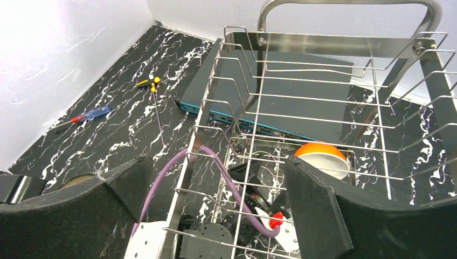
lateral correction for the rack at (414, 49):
right 0.228m
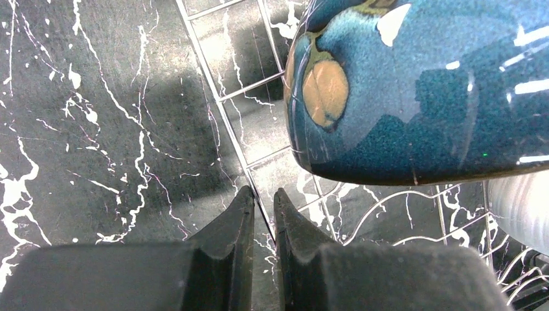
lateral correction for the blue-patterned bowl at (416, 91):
right 0.037m
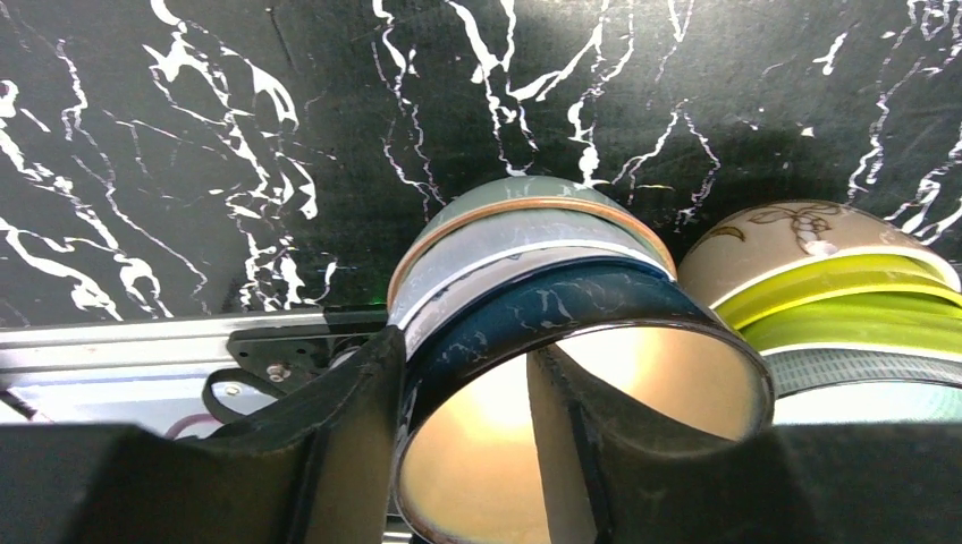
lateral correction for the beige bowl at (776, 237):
right 0.129m
